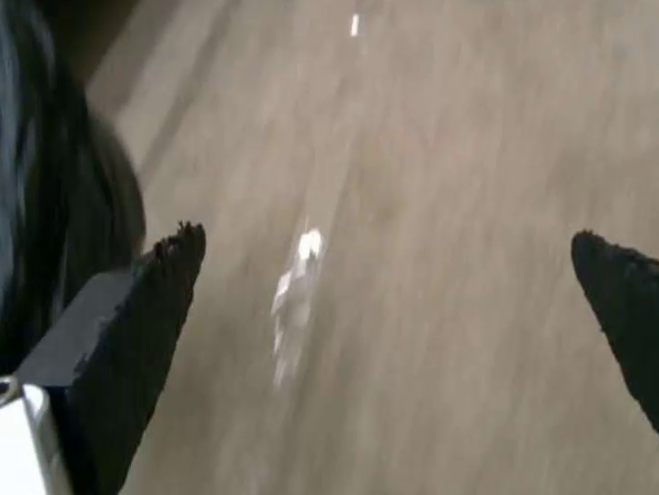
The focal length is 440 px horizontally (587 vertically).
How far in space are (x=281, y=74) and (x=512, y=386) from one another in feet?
1.585

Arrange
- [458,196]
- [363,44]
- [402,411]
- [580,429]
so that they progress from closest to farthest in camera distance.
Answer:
[580,429] → [402,411] → [458,196] → [363,44]

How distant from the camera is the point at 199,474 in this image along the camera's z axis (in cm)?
43.9

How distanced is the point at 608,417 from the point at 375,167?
30.1 centimetres

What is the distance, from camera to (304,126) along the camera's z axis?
23.72 inches

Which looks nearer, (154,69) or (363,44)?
(363,44)

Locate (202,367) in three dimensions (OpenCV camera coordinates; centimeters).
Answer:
(-14.0, 9.9, 49.5)

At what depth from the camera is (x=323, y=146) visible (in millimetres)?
570

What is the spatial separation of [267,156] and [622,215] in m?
0.418

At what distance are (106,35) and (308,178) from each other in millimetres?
713

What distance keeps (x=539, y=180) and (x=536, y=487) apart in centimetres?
21.9

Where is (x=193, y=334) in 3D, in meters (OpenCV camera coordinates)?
(-0.157, 0.075, 0.520)

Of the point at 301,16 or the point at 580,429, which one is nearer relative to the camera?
the point at 580,429

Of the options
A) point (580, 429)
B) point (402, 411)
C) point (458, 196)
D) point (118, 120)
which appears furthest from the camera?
point (118, 120)

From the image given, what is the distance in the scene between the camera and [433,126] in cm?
51.1

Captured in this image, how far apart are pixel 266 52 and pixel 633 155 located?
1.742 ft

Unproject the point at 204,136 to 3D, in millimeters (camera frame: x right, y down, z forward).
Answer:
(-191, -128, 685)

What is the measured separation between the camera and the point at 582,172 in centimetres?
41.2

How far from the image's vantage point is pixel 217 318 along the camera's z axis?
0.515 m

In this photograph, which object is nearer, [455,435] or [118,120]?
[455,435]

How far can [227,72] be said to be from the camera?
739 millimetres

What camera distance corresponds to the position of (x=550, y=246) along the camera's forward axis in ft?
1.291

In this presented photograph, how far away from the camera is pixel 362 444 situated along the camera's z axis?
386mm
